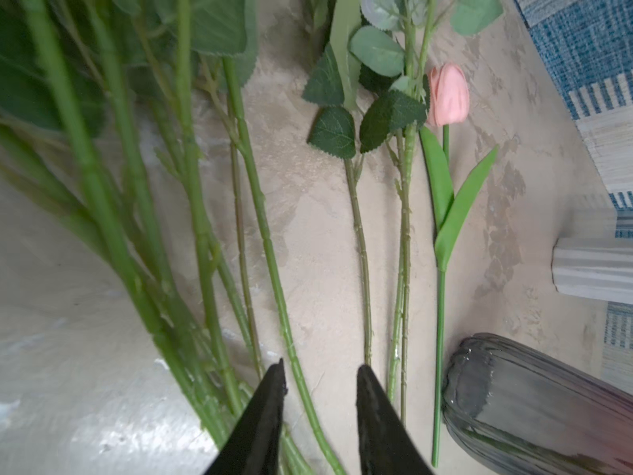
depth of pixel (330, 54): 13.7 cm
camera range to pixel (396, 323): 21.1 cm
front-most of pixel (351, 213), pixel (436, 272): Pixel (351, 213)
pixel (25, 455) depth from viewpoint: 10.7 cm
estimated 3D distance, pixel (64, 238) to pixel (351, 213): 14.9 cm
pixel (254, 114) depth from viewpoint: 15.0 cm
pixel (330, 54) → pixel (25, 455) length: 20.8 cm
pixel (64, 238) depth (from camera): 11.1 cm
